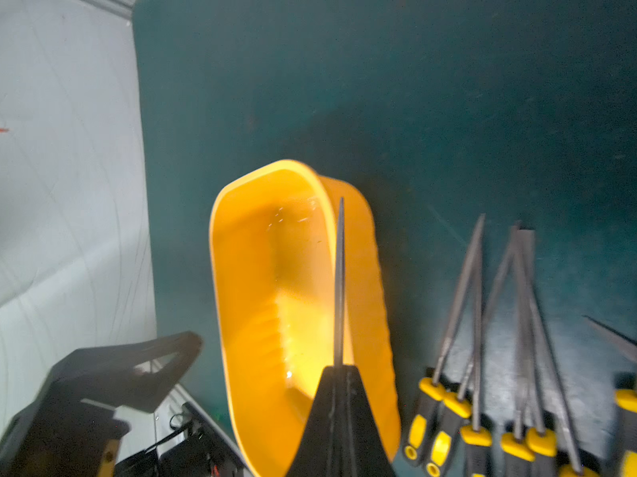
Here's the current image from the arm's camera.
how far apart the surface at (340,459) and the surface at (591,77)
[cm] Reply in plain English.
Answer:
About 19.9 cm, straight-line.
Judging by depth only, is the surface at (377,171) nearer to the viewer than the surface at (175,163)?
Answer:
Yep.
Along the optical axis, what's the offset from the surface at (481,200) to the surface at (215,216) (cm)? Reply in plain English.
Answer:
The surface at (215,216) is farther by 8.9 cm.
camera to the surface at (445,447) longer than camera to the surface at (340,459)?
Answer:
Yep.
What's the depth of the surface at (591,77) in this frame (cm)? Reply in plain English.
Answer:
The surface at (591,77) sits about 13.3 cm away.
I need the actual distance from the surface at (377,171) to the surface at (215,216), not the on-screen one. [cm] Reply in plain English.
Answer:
It comes to 15.4 cm.
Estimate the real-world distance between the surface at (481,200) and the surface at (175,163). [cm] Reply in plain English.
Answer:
It comes to 48.4 cm.
